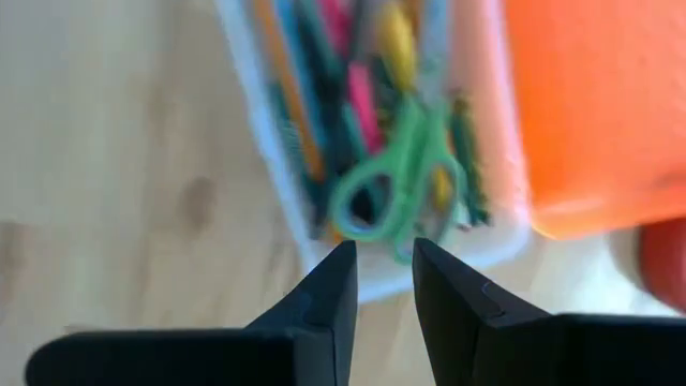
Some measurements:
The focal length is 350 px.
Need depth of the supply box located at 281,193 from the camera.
0.216 meters
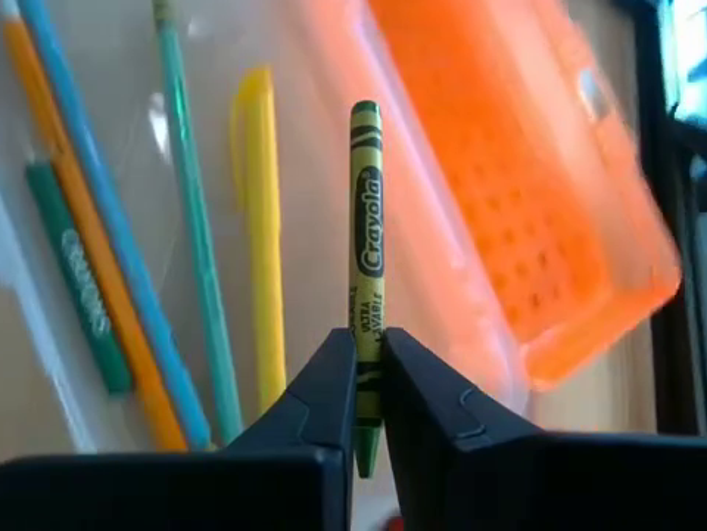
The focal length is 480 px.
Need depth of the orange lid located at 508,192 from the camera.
0.227 meters
